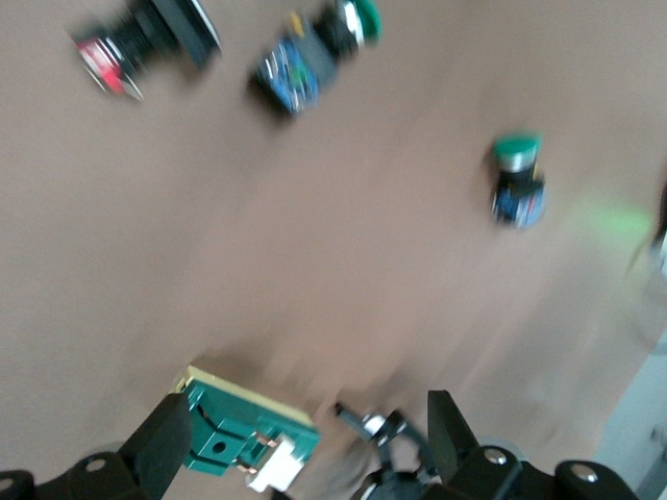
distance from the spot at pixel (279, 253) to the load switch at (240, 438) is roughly 5 inches
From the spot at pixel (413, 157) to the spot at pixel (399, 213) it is 2 inches.
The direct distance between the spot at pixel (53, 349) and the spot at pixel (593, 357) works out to 24 inches.
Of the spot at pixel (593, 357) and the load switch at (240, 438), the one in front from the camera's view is the load switch at (240, 438).
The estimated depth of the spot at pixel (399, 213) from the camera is 13 inches.
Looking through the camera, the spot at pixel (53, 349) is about 9 inches away.
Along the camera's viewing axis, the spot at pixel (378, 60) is 11 inches out.
